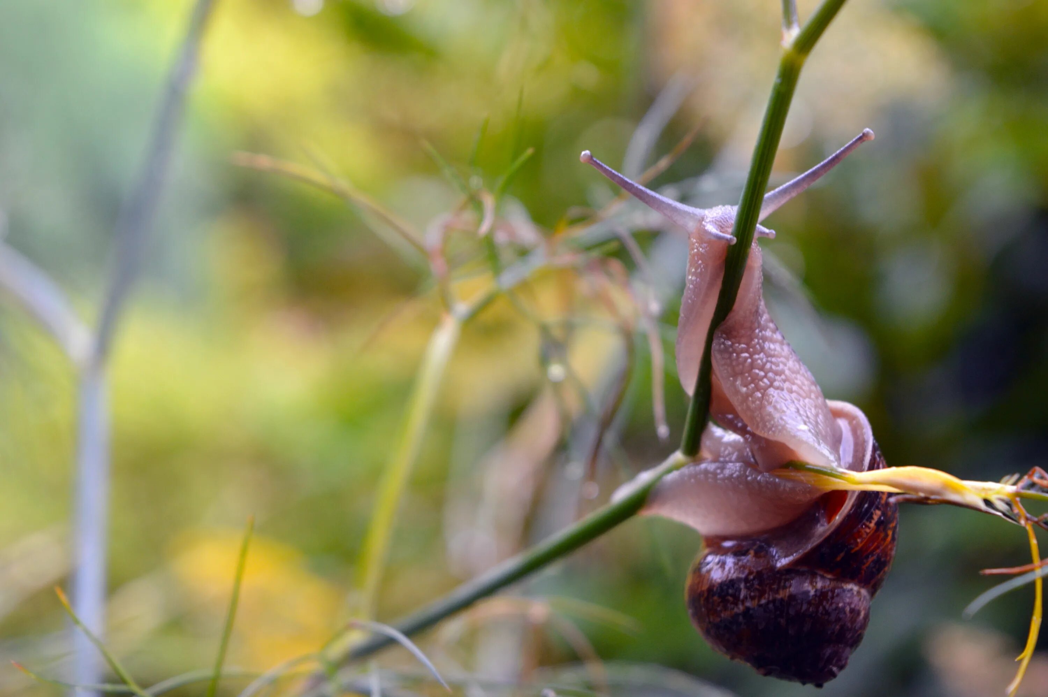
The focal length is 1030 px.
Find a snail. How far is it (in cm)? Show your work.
Pixel: (732, 494)
Edges: (719, 209), (811, 682)
Size in the image = √((811 - 719)² + (682 - 209)²) = 482 px
Actual size ≈ 5.1 cm
Distance = focal length · actual size / size in the image = 1030 · 5.1 / 482 = 10.9 cm
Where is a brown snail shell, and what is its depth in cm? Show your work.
Pixel: (798, 586)
Edges: (714, 647), (896, 513)
Size in the image = √((896 - 714)² + (647 - 513)²) = 226 px
Actual size ≈ 2.4 cm
Distance = focal length · actual size / size in the image = 1030 · 2.4 / 226 = 10.9 cm
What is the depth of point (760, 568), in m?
0.109
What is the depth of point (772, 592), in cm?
10.8
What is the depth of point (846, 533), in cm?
10.7
